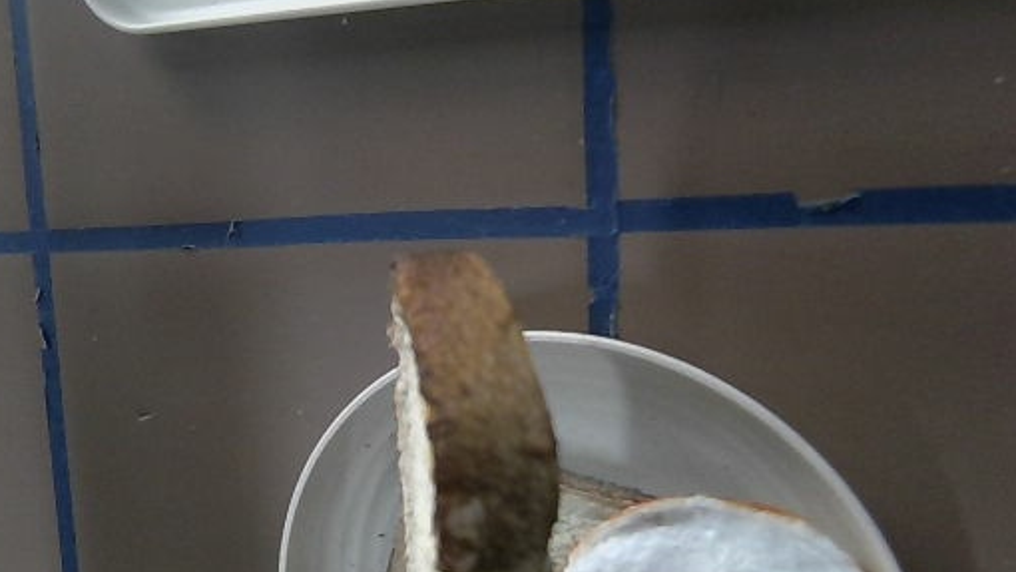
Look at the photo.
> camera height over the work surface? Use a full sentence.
The lens's height over the work surface is 28.3 cm.
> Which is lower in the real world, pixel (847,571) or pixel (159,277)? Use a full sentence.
Of pixel (847,571) and pixel (159,277), pixel (159,277) is lower.
